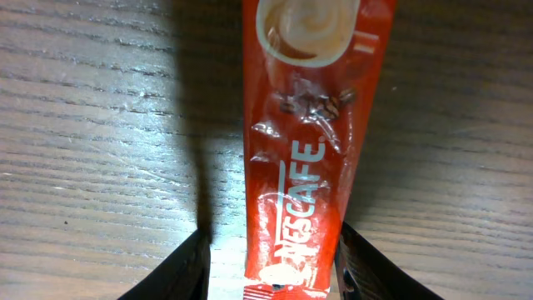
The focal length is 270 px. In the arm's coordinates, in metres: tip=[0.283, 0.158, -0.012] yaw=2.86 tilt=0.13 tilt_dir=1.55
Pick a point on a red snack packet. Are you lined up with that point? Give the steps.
Red snack packet: pixel (315, 40)
Spot straight below the gripper: (263, 248)
Offset right in the picture ≈ 0.010 m
Offset up in the picture ≈ 0.070 m
Picture right, in the arm's axes = (cos(yaw), sin(yaw)) = (cos(2.86), sin(2.86)) = (-0.961, 0.278)
Picture up, in the arm's axes = (-sin(yaw), cos(yaw)) = (-0.278, -0.961)
Move = offset right × picture right + offset up × picture up = 0.010 × (-0.961, 0.278) + 0.070 × (-0.278, -0.961) = (-0.029, -0.064) m
New position = tip + move = (0.283, 0.158) + (-0.029, -0.064) = (0.254, 0.094) m
Length of the move = √((-0.029)² + (-0.064)²) = 0.070 m
Lined up (within 0.02 m)? 0.070 ≥ 0.02, so no
